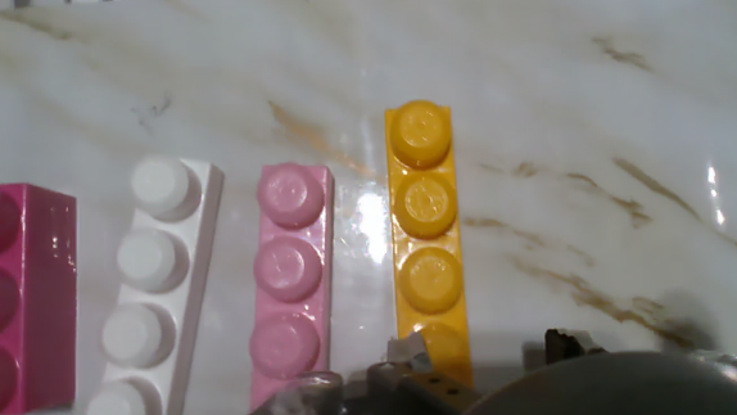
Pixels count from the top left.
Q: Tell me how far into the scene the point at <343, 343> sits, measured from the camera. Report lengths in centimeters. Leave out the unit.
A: 27.4
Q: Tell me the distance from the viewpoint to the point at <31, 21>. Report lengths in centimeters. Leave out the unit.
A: 30.6
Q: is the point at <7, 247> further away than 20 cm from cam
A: yes
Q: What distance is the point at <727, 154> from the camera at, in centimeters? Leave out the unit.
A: 28.1
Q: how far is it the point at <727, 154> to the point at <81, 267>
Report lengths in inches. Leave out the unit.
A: 12.5
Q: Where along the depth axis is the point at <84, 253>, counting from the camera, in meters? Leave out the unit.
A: 0.286
